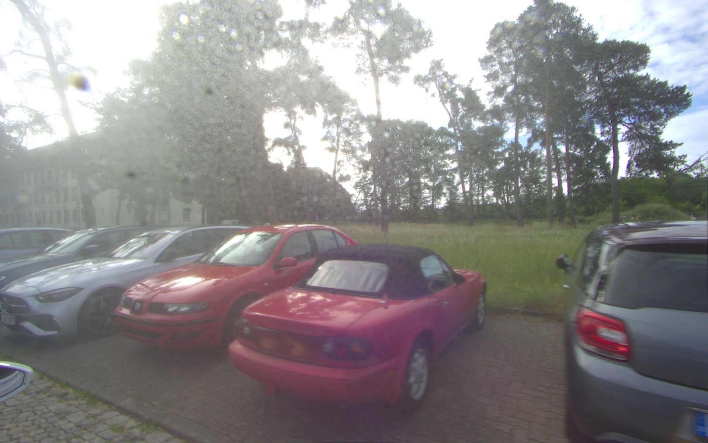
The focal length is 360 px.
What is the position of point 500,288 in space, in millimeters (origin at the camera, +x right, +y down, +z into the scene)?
(2527, 1000, 6273)

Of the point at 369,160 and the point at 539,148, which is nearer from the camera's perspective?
the point at 539,148

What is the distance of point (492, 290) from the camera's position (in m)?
6.33

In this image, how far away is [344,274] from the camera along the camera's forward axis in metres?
3.83

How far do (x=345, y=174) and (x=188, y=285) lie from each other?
182 feet

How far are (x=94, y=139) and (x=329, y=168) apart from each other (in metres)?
32.3

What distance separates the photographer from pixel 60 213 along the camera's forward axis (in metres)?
63.6

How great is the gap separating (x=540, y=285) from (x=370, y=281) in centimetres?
419

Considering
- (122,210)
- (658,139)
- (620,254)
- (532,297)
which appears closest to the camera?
(620,254)

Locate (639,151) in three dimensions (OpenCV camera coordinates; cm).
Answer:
(2809, -721, 3562)

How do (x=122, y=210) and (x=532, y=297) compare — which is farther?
(x=122, y=210)

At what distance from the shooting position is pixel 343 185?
182 ft

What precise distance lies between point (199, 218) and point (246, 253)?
6691 centimetres

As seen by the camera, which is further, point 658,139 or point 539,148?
point 539,148

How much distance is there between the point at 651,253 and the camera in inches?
87.3

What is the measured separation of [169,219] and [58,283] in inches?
2520

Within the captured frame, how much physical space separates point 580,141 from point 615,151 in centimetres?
513

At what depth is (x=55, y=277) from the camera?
4992 millimetres

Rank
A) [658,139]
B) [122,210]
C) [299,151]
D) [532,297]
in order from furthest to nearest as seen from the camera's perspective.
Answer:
[122,210] → [658,139] → [299,151] → [532,297]

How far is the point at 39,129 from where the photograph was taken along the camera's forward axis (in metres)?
22.0

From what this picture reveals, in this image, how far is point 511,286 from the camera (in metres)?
6.57

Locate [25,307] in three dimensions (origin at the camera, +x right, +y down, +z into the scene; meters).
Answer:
(-4.26, 0.99, 4.68)

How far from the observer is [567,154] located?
3893cm
